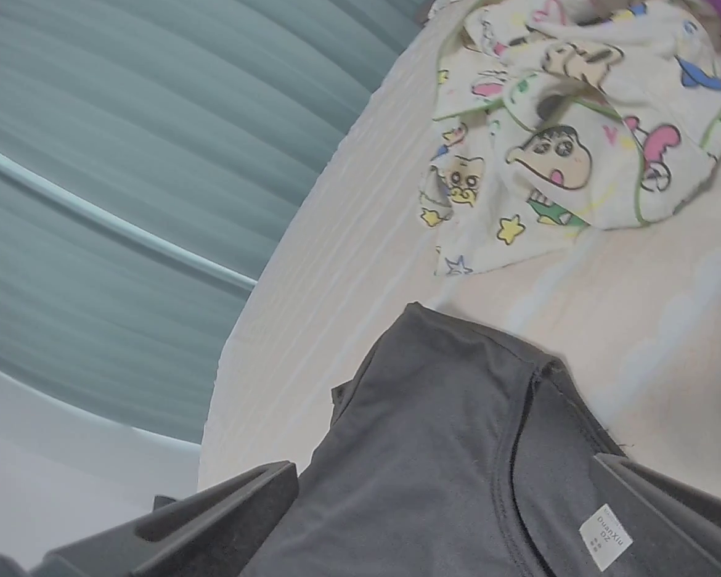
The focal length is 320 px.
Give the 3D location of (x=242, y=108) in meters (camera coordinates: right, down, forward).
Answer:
(-0.514, -0.737, 1.234)

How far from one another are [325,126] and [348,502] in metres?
1.402

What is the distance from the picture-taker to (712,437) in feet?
0.223

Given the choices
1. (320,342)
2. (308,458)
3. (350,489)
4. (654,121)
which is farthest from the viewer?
(320,342)

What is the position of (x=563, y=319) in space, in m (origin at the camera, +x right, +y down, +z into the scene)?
(0.112, 0.016, 0.153)

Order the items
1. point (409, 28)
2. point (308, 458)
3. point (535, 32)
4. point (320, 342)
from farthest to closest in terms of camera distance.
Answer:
point (409, 28)
point (320, 342)
point (308, 458)
point (535, 32)

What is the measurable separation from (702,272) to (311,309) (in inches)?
20.06

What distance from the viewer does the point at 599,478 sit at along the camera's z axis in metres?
0.066

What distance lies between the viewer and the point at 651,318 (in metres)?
0.110

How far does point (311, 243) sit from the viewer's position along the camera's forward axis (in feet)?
2.434

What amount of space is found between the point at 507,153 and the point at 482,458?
0.180m

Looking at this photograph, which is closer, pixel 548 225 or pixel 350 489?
pixel 548 225

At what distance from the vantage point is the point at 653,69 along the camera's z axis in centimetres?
9.4

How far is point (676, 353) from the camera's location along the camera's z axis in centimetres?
9.4

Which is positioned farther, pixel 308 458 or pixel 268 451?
pixel 268 451

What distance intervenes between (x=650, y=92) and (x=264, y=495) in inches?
8.56

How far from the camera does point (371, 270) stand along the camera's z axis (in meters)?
0.397

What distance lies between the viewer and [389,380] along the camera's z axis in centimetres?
23.9

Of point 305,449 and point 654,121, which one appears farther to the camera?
point 305,449

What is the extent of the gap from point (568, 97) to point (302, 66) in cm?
135.8

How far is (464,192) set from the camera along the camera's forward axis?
8.74 inches

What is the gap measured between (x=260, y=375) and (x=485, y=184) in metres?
0.622

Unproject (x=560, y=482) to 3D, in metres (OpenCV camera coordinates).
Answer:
(0.091, 0.093, 0.116)
